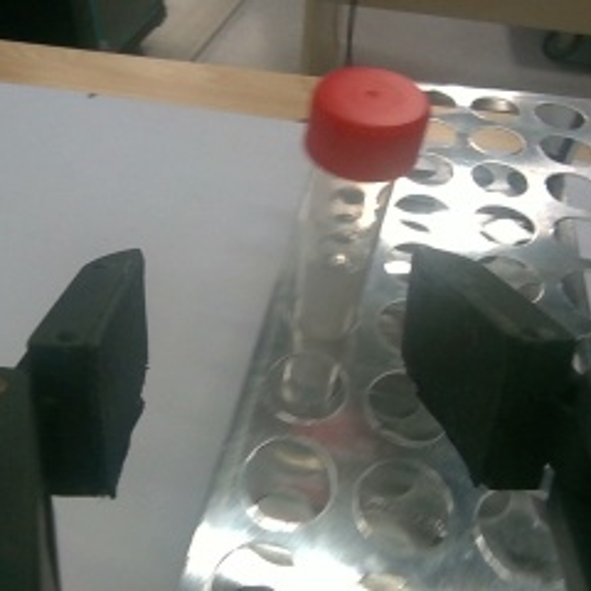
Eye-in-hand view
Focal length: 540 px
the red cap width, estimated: 2 cm
